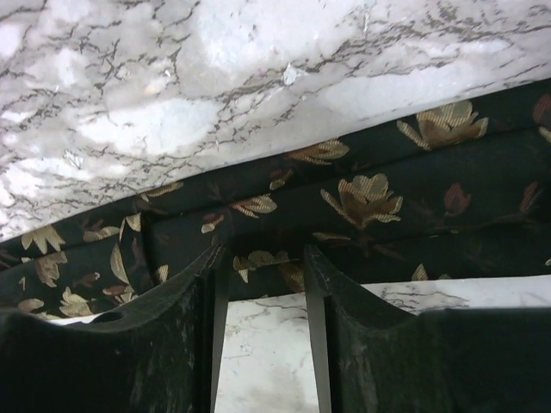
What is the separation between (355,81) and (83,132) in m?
0.136

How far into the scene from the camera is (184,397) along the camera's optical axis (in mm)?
79

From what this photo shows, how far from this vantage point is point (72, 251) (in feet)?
0.614

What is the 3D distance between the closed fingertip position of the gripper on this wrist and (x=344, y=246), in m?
0.037

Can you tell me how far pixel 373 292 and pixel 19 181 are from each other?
20.3 centimetres

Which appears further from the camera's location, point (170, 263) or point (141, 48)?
point (170, 263)

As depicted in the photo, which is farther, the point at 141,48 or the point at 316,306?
the point at 141,48

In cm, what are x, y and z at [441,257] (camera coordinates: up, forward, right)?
(-2.2, 14.9, 7.2)

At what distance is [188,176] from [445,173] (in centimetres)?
11.5

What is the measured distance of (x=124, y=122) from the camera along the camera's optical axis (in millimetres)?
163

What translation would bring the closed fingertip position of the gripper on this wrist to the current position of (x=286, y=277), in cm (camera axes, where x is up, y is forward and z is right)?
(-1.4, 1.7, 1.0)

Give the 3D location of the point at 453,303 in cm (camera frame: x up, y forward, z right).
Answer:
(-4.5, 15.9, 8.3)

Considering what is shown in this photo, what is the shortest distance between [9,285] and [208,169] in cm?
14.8

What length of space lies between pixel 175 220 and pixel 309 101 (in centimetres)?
8.8

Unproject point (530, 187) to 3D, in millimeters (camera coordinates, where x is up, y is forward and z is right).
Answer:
(8, 129, 97)

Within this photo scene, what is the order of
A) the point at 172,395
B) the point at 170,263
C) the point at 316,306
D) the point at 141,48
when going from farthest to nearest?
1. the point at 170,263
2. the point at 141,48
3. the point at 316,306
4. the point at 172,395

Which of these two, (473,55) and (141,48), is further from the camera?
(141,48)

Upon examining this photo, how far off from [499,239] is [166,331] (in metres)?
0.138

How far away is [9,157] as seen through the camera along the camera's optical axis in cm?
18.6

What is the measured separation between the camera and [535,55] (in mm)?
120

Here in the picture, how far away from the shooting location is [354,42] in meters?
0.131

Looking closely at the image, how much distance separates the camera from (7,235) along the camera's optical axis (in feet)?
0.675

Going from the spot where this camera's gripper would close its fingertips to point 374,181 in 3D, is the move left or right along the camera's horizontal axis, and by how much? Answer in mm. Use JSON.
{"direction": "right", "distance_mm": 46}

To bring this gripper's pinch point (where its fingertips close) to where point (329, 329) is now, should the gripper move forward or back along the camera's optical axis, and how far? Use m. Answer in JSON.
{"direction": "back", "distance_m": 0.080}

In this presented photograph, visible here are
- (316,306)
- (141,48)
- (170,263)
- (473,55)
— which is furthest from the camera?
(170,263)

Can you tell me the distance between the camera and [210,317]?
10.4 cm

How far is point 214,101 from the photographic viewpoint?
0.494ft
